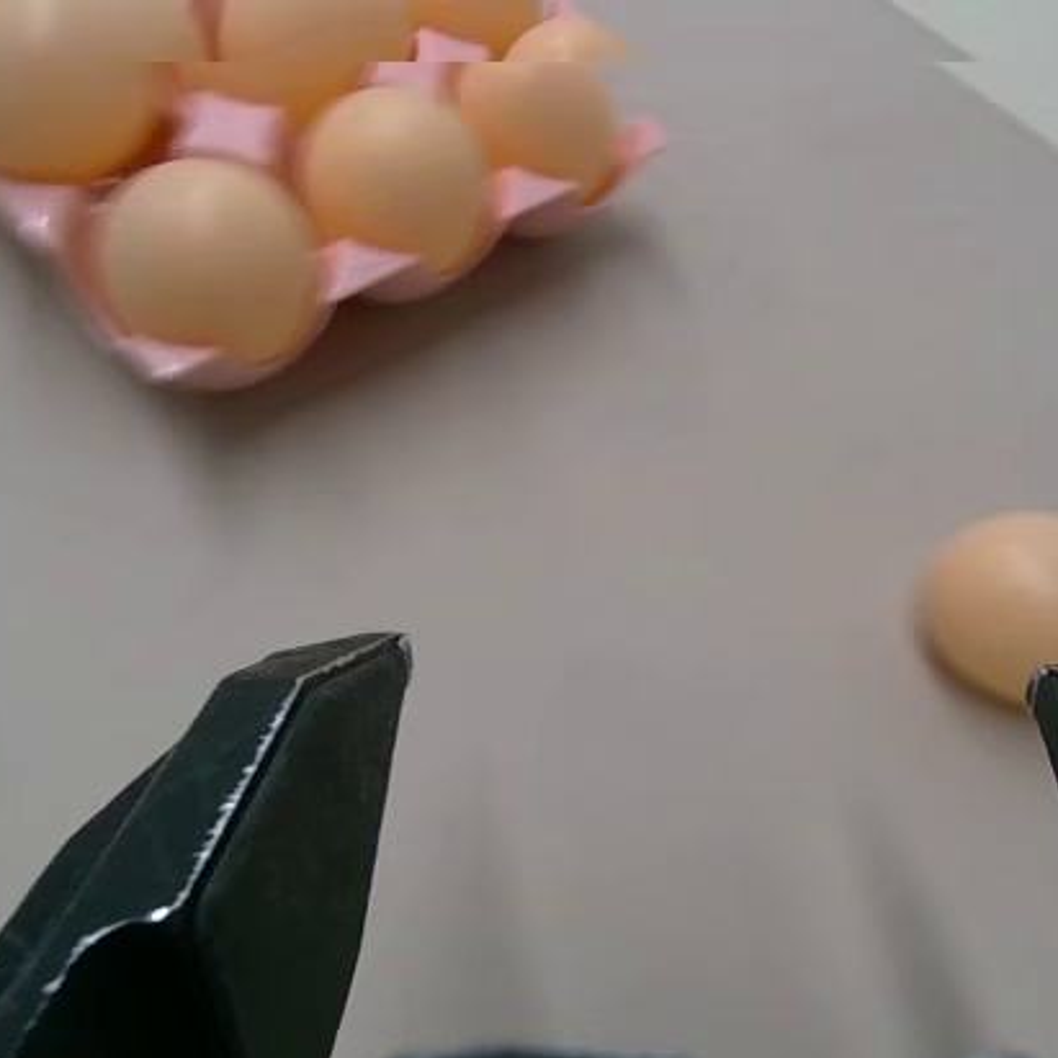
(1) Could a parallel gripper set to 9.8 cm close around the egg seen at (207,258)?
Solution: yes
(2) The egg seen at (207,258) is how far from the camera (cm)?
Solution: Looks like 18.1 cm.
